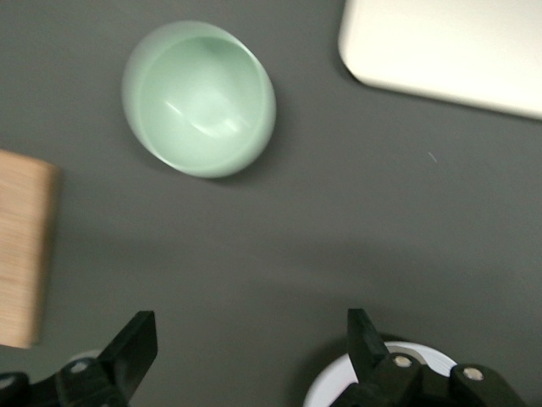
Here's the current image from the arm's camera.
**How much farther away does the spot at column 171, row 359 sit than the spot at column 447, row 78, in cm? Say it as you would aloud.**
eight centimetres

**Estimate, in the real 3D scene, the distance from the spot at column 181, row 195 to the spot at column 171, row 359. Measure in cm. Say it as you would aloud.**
twenty-two centimetres

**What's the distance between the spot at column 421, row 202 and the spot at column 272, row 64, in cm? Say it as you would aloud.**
twenty-three centimetres

